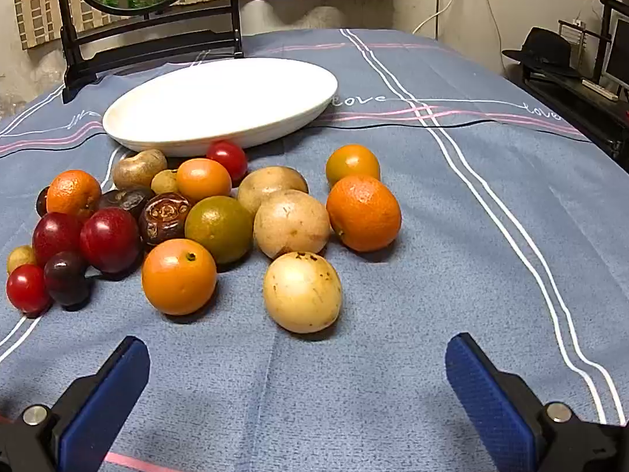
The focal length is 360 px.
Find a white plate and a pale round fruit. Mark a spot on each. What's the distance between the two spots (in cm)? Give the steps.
White plate: at (246, 102), depth: about 39.0 cm
Pale round fruit: at (302, 288), depth: about 14.7 cm
Difference in the image plane: about 18.7 cm
Depth difference = 39.0 - 14.7 = 24.3 cm
Distance = sqrt(difference in the image plane^2 + depth difference^2) = sqrt(18.7^2 + 24.3^2) = 30.7 cm
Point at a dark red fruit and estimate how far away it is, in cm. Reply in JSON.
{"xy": [111, 233], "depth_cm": 18.3}
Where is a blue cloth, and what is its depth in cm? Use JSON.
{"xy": [275, 468], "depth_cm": 10.8}
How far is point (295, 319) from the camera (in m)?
0.149
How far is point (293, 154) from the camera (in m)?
0.296
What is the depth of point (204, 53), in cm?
65.9
